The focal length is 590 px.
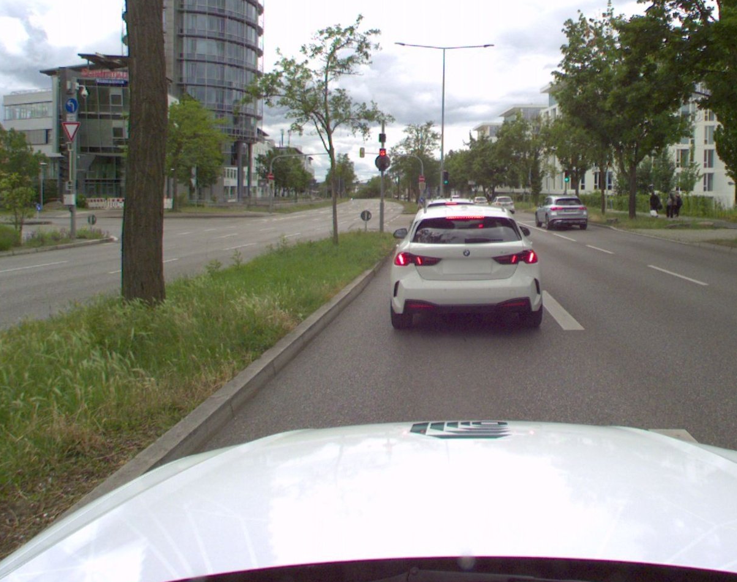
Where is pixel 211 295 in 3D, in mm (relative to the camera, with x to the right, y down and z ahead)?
(-1822, 12, 7524)

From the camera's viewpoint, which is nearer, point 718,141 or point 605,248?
point 605,248

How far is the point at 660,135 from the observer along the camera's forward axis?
2927cm

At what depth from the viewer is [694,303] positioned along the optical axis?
7.95m

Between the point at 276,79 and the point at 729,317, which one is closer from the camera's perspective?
the point at 729,317

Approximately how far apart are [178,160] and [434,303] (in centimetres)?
5461

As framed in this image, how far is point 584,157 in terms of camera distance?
134 ft

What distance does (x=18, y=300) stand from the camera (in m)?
10.6

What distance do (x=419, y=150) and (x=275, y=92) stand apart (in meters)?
50.4

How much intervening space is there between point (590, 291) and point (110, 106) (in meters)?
68.6

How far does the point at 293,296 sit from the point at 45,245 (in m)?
16.9

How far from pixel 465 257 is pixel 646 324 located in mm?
2356

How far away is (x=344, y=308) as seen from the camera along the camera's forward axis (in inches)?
343

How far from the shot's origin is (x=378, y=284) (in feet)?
36.1

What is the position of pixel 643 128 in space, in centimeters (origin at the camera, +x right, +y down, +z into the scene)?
(1499, -859, 2973)

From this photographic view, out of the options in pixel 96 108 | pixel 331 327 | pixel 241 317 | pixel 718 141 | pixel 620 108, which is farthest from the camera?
pixel 96 108

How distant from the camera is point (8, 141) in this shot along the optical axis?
174ft

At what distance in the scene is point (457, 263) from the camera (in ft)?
21.9

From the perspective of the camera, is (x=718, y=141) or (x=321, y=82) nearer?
(x=321, y=82)

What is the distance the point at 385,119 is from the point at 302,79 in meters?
2.71

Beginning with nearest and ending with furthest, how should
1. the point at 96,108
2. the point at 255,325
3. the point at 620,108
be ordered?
the point at 255,325, the point at 620,108, the point at 96,108

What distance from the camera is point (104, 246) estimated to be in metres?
24.0

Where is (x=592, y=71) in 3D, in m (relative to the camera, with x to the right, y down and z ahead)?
(11.67, -11.20, 28.40)
